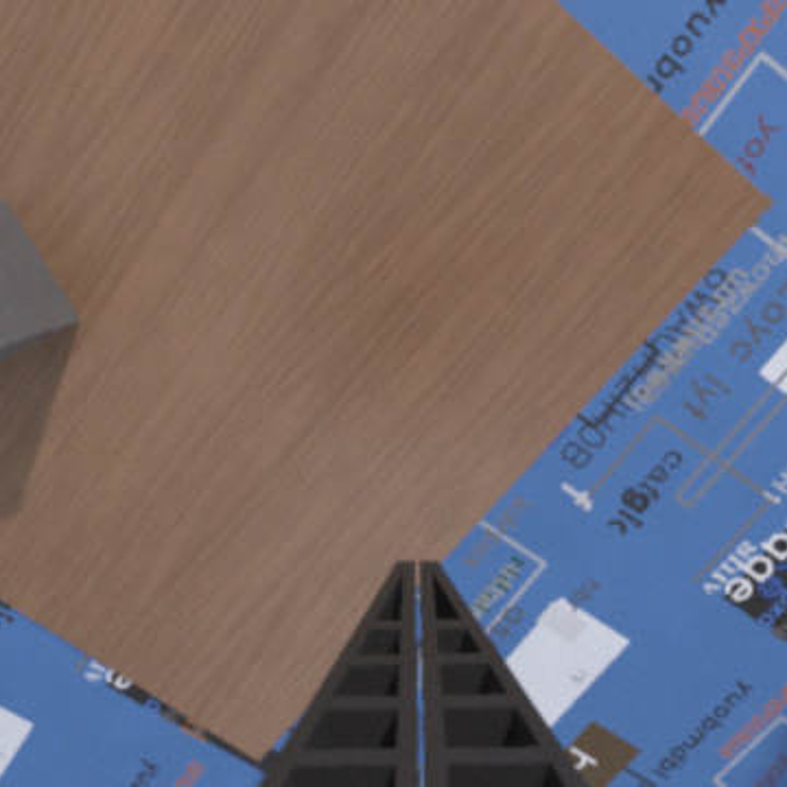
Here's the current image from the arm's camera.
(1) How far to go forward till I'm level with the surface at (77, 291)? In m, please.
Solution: 0.064 meters
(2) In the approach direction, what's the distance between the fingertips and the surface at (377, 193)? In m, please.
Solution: 0.061 meters
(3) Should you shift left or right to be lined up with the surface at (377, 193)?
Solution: left
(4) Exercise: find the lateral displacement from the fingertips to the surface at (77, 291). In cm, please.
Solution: left by 10.3 centimeters
